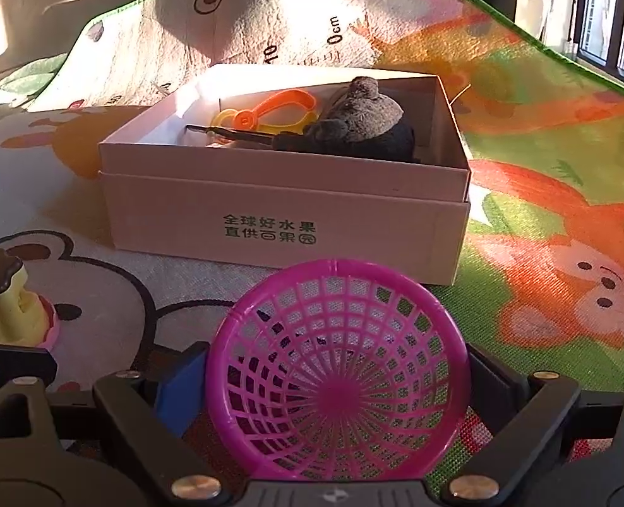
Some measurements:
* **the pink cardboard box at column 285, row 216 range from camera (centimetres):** 23.8
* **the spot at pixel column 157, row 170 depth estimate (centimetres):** 23.7
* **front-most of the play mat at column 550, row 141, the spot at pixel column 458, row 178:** spot at pixel column 458, row 178
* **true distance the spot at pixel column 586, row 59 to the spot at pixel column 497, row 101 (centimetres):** 334.1
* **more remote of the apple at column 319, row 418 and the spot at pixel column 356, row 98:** not visible
